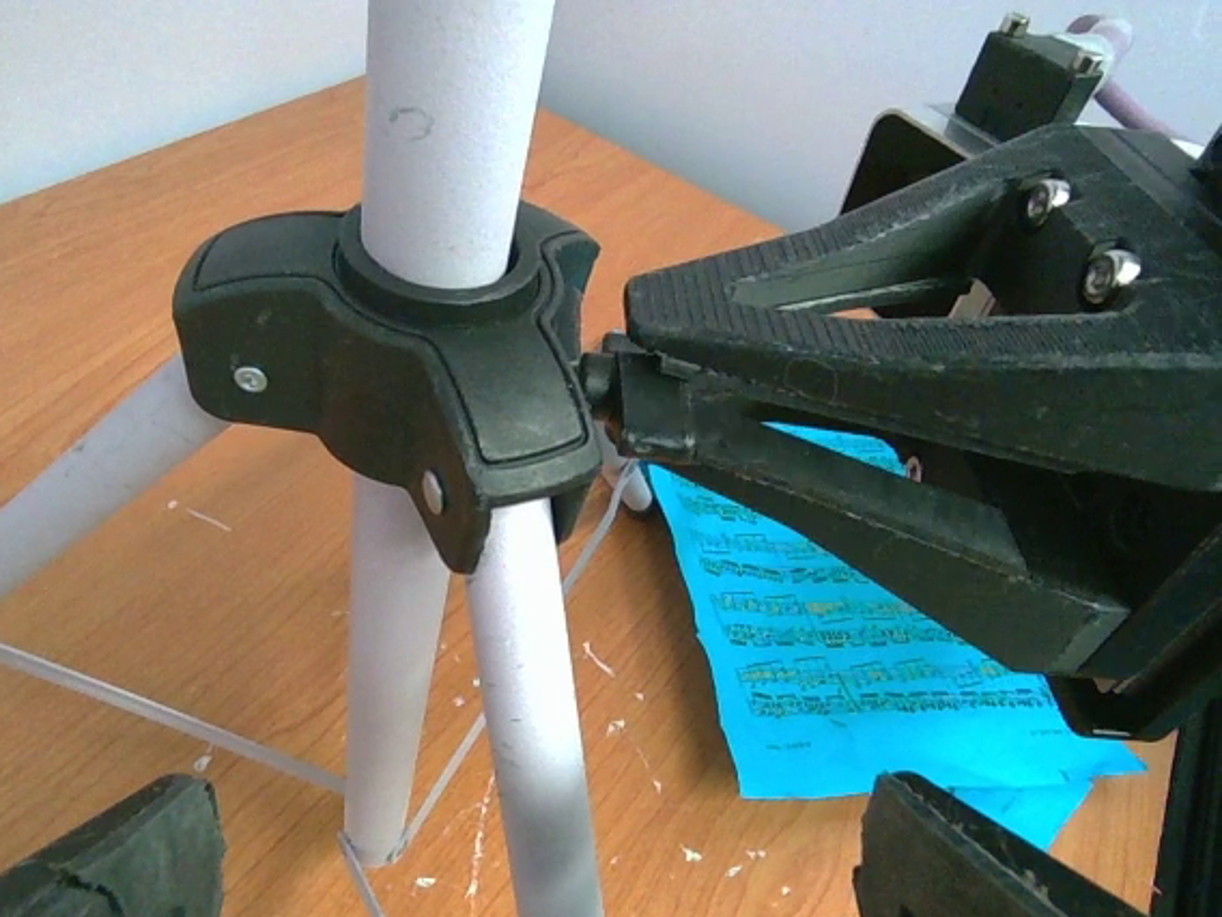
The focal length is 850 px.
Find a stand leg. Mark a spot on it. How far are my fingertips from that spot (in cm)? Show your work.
Where the fingertips would meet: pixel (538, 827), depth ≈ 9.5 cm
Stand leg: pixel (513, 590), depth ≈ 10.7 cm
Ahead = object depth − fingertip depth = 10.7 − 9.5 = 1.2 cm
Right of the fingertips ≈ -0.3 cm
Down from the fingertips ≈ -2.6 cm
Distance = √(ahead² + right² + down²) = √(1.2² + (-0.3)² + (-2.6)²) = 2.9 cm
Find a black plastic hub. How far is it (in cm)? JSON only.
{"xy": [444, 392], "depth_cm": 9.8}
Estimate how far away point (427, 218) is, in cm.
9.4
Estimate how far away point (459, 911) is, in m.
0.30
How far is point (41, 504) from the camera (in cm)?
14.2
